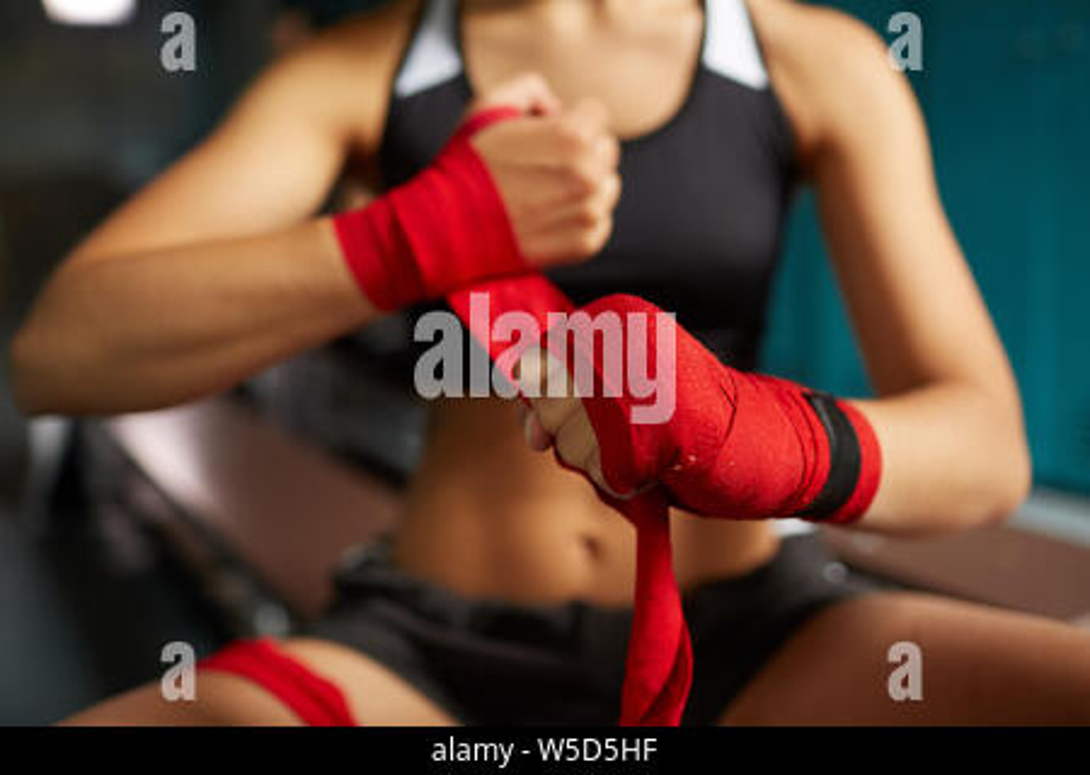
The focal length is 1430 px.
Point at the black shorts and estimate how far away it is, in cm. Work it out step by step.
Pixel: (570, 638)
Endpoints: (308, 633), (861, 589)
Span in the image = sqrt((861 - 308)**2 + (633 - 589)**2) = 555 px
Physical span ~ 39.0 cm
Depth = focal length * physical span / span in the image = 1430 * 39.0 / 555 = 100.5 cm
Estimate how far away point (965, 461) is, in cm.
90.4
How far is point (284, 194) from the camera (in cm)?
101.5
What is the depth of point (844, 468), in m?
0.814
